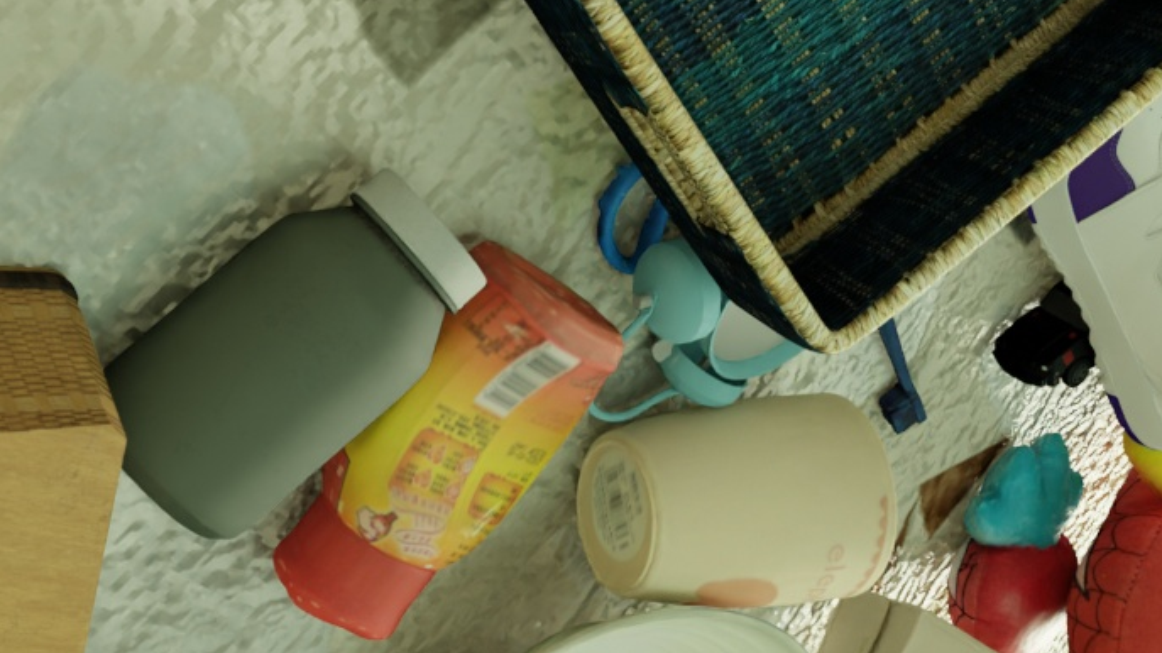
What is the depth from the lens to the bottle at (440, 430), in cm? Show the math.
Opposite edges: (560, 282), (327, 623)
True size across the line of sight ≈ 13.6 cm
Size in pixels = √((560 − 327)² + (623 − 282)²) = 413 px
Focal length ≈ 1550 px
Distance from the camera = focal length × true size / size in pixels = 1550 × 13.6 / 413 = 51.0 cm
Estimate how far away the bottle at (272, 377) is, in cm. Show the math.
Opposite edges: (137, 485), (436, 217)
True size across the line of sight ≈ 11.4 cm
Size in pixels = √((436 − 137)² + (485 − 217)²) = 402 px
Distance from the camera = focal length × true size / size in pixels = 1550 × 11.4 / 402 = 44.0 cm
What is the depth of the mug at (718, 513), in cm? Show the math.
Opposite edges: (576, 526), (894, 481)
True size across the line of sight ≈ 12.7 cm
Size in pixels = √((894 − 576)² + (526 − 481)²) = 321 px
Distance from the camera = focal length × true size / size in pixels = 1550 × 12.7 / 321 = 61.3 cm
